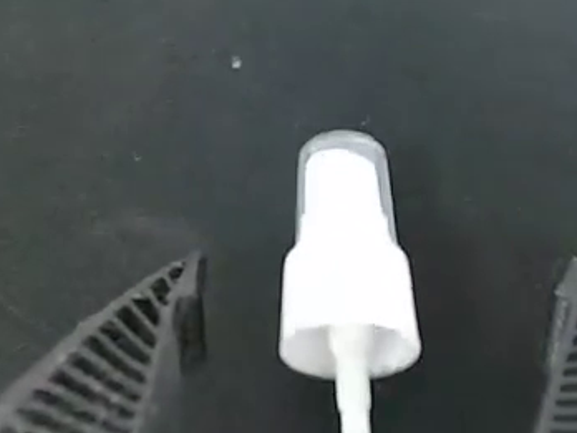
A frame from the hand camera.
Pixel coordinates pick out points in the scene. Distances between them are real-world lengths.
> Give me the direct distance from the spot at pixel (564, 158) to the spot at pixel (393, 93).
0.041 m
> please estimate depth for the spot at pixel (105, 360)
0.104 m
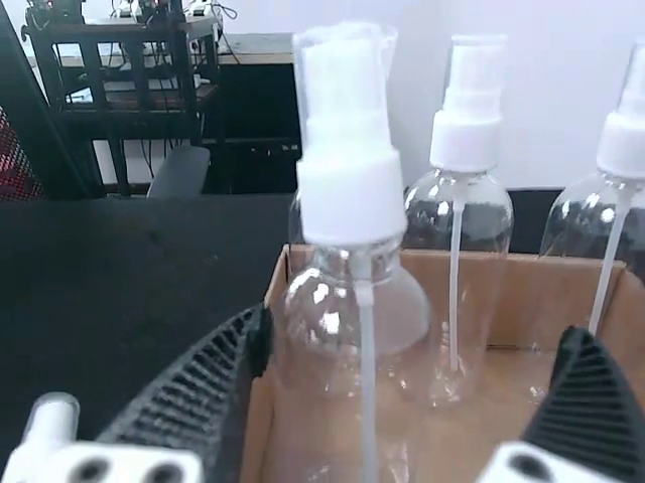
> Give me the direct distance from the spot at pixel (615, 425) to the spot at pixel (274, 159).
1.570 m
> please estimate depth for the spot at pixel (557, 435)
0.081 m
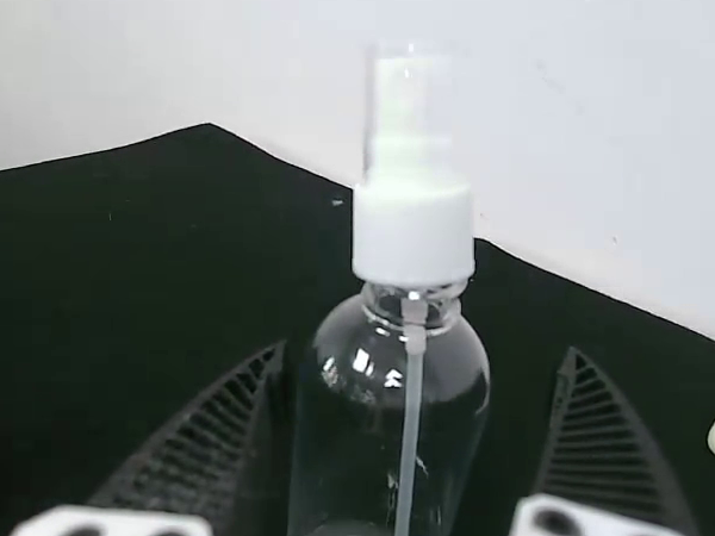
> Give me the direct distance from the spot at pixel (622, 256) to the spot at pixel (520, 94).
0.121 m
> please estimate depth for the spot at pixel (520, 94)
0.344 m
